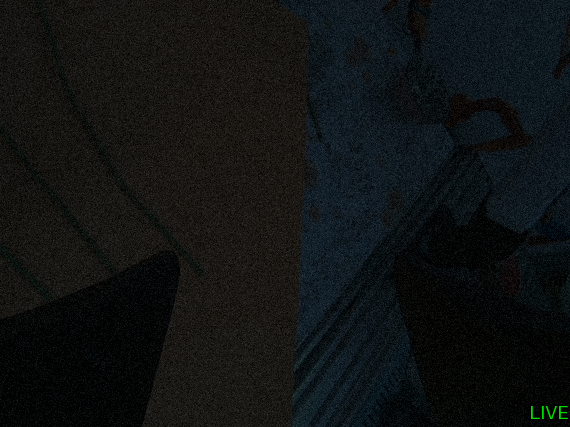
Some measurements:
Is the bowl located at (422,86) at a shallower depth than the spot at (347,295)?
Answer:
no
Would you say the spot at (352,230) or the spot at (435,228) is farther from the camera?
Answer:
the spot at (435,228)
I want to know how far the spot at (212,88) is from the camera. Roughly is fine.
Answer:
about 400 mm
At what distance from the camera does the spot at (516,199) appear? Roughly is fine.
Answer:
about 411 mm
